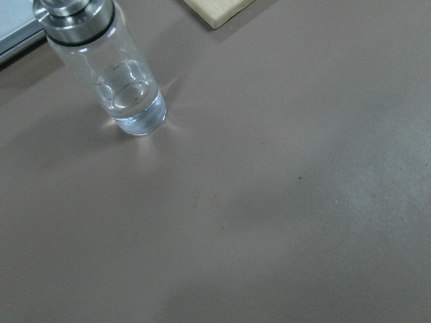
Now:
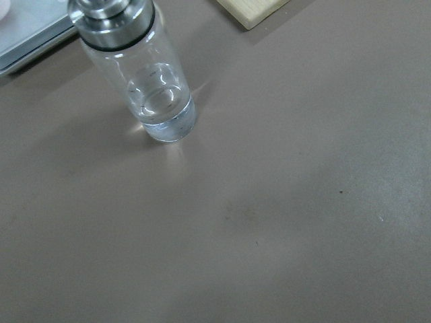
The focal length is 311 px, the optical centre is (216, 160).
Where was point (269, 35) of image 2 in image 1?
[234, 34]
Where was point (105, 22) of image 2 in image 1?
[68, 19]
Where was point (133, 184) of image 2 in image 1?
[106, 176]
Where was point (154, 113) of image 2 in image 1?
[123, 107]
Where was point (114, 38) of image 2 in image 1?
[78, 33]
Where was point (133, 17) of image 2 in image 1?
[93, 14]
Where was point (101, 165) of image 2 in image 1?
[74, 159]
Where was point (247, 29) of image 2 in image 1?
[214, 29]
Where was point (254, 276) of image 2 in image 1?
[221, 258]
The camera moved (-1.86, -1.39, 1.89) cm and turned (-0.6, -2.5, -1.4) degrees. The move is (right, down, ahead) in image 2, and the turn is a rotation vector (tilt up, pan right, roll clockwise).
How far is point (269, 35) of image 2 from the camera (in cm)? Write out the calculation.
In image 1: (234, 34)
Lens distortion: small
With the camera's turn undone = (234, 34) rotated by (0.6, 2.5, 1.4) degrees = (251, 30)
Shift in x = 251 − 269 = -18 px
Pixels from centre = 251 − 216 = 35 px
Depth = (focal length × move right − pixels from centre × move ahead) ÷ shift = (311 × (-1.86) − 35 × 1.89) ÷ (-18) = (-578.46 − 66.15) ÷ (-18) = -644.61 ÷ (-18) = 35.8 cm
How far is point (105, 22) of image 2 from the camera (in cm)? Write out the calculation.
In image 1: (68, 19)
Lens distortion: small
With the camera's turn undone = (68, 19) rotated by (0.6, 2.5, 1.4) degrees = (87, 14)
Shift in x = 87 − 105 = -18 px
Pixels from centre = 87 − 216 = -129 px
Depth = (focal length × move right − pixels from centre × move ahead) ÷ shift = (311 × (-1.86) − (-129) × 1.89) ÷ (-18) = (-578.46 − (-243.81)) ÷ (-18) = -334.65 ÷ (-18) = 18.6 cm
